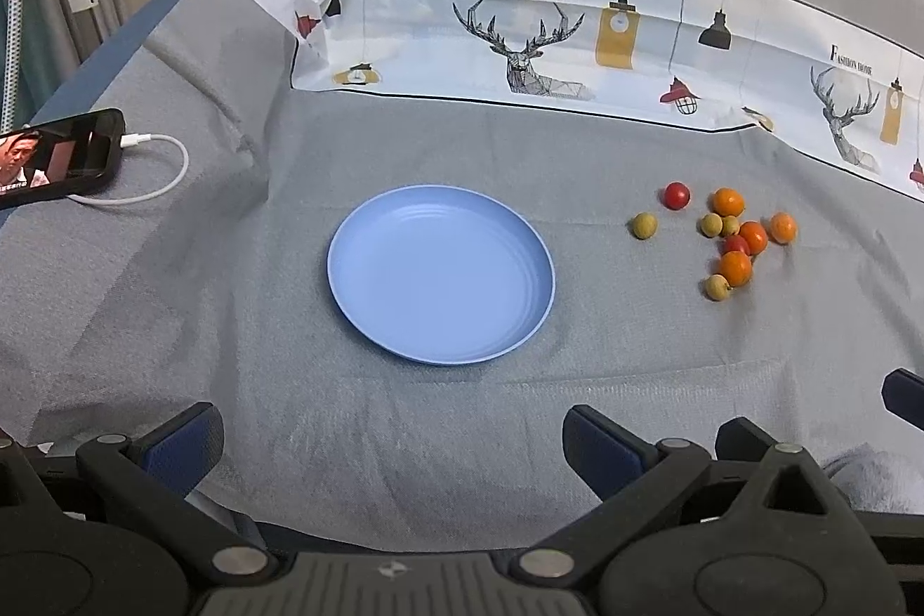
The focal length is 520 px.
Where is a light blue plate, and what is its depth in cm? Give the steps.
Location: (440, 274)
Opposite edges: (328, 275), (554, 275)
Size in pixels = 554 - 328 = 226 px
Physical size ~ 19.6 cm
Depth = focal length * physical size / size in pixels = 520 * 19.6 / 226 = 45.1 cm
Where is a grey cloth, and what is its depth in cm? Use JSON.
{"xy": [89, 322], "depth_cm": 27.0}
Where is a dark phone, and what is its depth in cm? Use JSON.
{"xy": [62, 156], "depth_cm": 30.2}
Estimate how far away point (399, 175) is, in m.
0.547
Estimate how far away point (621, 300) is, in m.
0.456
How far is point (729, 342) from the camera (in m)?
0.421
